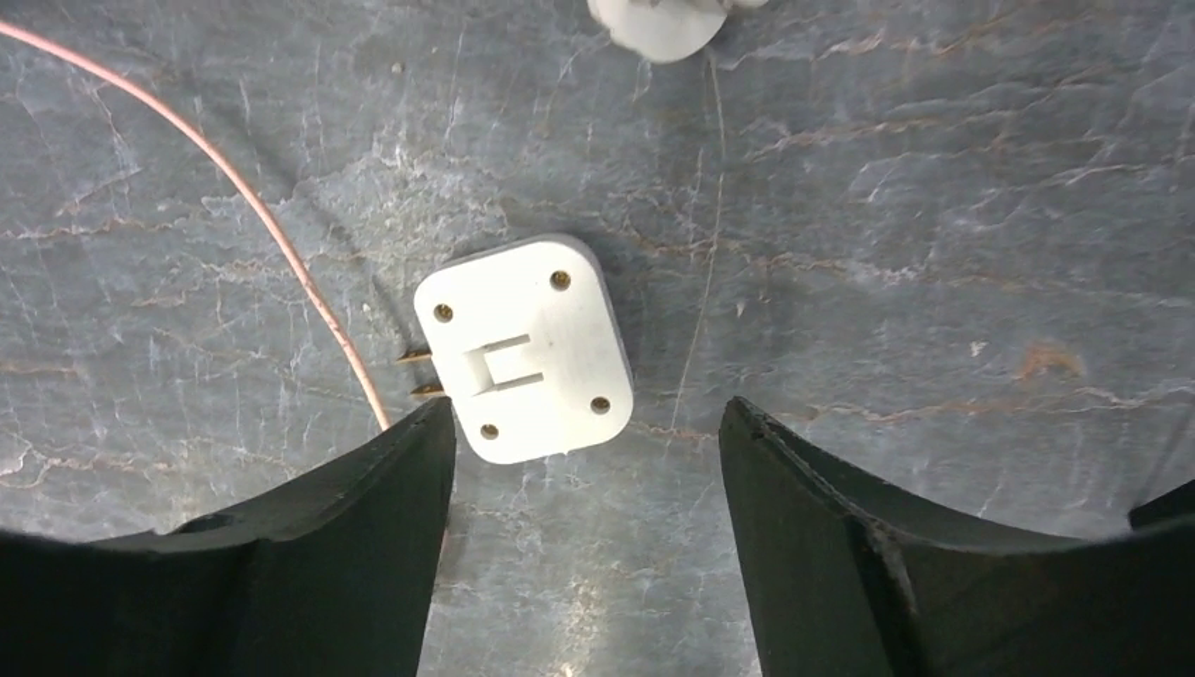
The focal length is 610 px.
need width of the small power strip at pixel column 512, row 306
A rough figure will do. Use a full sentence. The physical width of the small power strip at pixel column 512, row 306 comes out to 6 centimeters.
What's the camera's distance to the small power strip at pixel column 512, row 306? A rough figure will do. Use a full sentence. The camera sees the small power strip at pixel column 512, row 306 at a depth of 18 centimeters.
